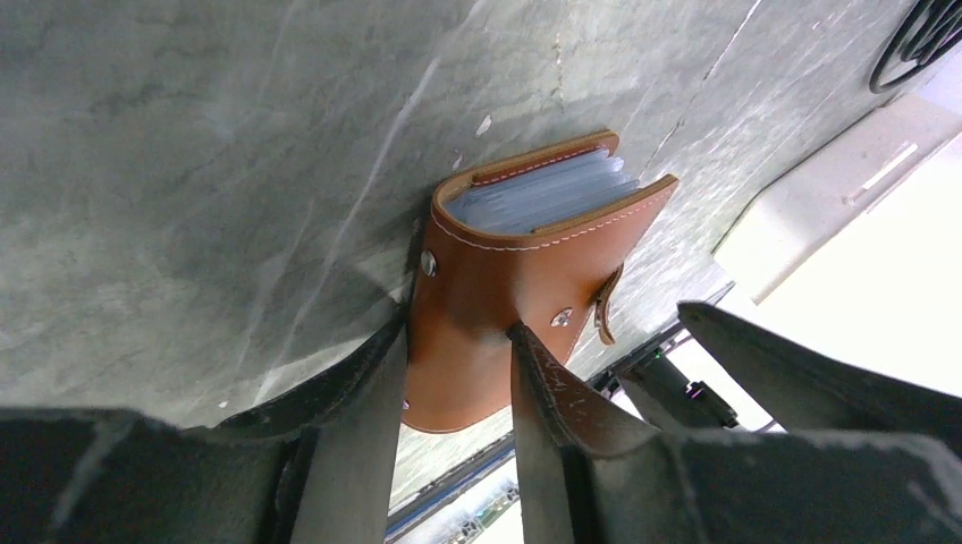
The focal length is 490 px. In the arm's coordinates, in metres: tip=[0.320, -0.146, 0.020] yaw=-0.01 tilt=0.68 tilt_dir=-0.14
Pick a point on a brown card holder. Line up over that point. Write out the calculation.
Brown card holder: at (496, 280)
Spot straight below the gripper: (459, 332)
Gap right in the picture: about 0.006 m
Gap up in the picture: about 0.034 m
Picture right, in the arm's axes = (cos(yaw), sin(yaw)) = (cos(-0.01), sin(-0.01)) = (1.000, -0.010)
Picture up, in the arm's axes = (-sin(yaw), cos(yaw)) = (0.010, 1.000)
Move = gap right * picture right + gap up * picture up = 0.006 * (1.000, -0.010) + 0.034 * (0.010, 1.000) = (0.006, 0.034) m
New position = tip + move = (0.320, -0.146) + (0.006, 0.034) = (0.326, -0.112) m
Length of the move = sqrt(0.006^2 + 0.034^2) = 0.035 m
Lined up before moving (within 0.02 m)? 0.035 >= 0.02, so no
